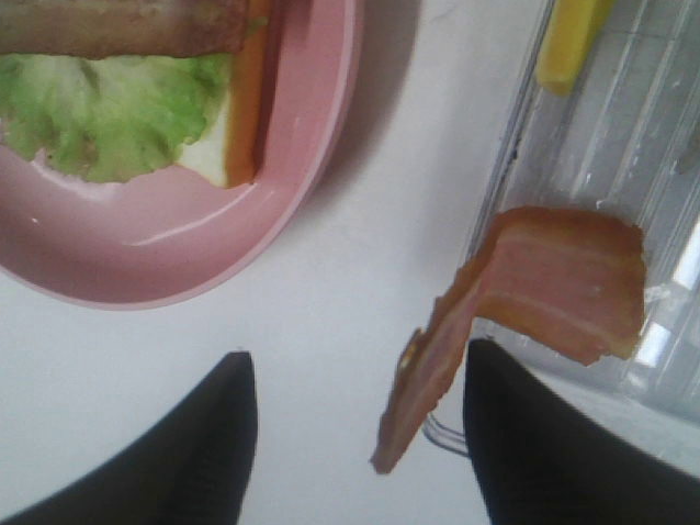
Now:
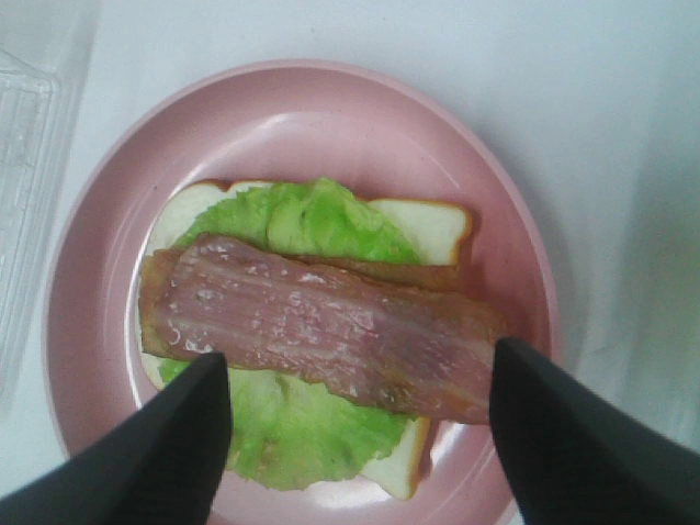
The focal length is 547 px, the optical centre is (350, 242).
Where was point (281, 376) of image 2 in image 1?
[86, 63]
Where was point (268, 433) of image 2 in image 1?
[85, 129]
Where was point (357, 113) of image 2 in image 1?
out of view
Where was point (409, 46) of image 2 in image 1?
out of view
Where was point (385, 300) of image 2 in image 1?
out of view
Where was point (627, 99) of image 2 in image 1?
out of view
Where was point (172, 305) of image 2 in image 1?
out of view
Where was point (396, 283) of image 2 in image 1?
out of view
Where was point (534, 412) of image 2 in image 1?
on the gripper
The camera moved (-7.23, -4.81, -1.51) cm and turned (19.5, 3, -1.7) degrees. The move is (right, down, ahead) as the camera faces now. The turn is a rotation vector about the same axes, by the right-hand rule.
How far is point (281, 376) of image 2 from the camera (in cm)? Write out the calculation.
Match in image 1: (86, 63)
Lens distortion: small
Without the rotation = (86, 63) rotated by (-19.5, -3, 1.7) degrees = (67, 245)
Parallax in x = 67 - 281 = -214 px
Pixels from centre = 67 - 350 = -283 px
Depth = (focal length * move right - pixels from centre * move ahead) / parallax = (547 * (-7.23) - (-283) * (-1.51)) / (-214) = (-3954.81 - 427.33) / (-214) = -4382.14 / (-214) = 20.5 cm
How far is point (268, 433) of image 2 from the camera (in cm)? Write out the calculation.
Match in image 1: (85, 129)
Lens distortion: small
Without the rotation = (85, 129) rotated by (-19.5, -3, 1.7) degrees = (53, 308)
Parallax in x = 53 - 268 = -215 px
Pixels from centre = 53 - 350 = -297 px
Depth = (focal length * move right - pixels from centre * move ahead) / parallax = (547 * (-7.23) - (-297) * (-1.51)) / (-215) = (-3954.81 - 448.47) / (-215) = -4403.28 / (-215) = 20.5 cm
